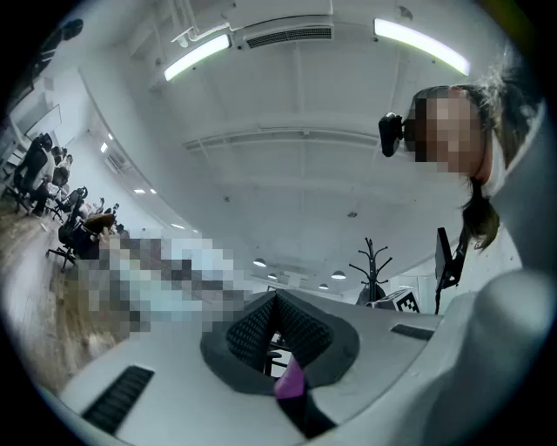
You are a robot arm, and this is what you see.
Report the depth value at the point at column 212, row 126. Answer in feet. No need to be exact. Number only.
7
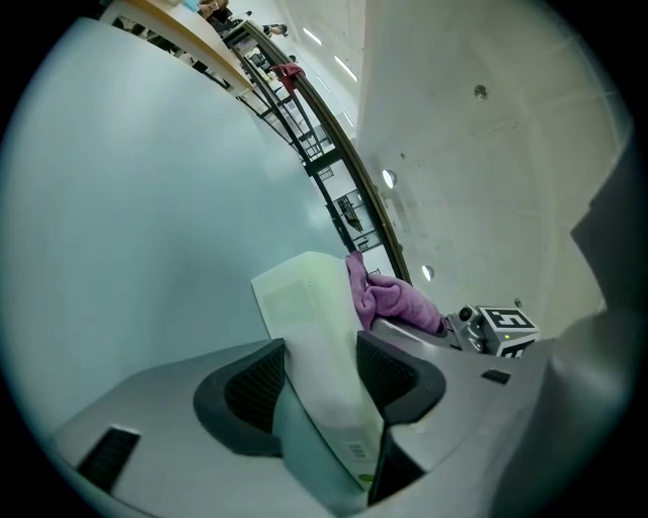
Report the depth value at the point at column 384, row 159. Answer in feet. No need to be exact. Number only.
15
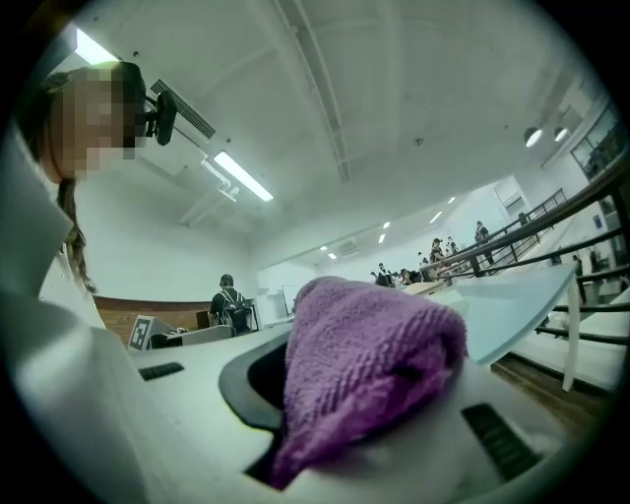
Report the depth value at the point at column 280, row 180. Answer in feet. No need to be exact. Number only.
10
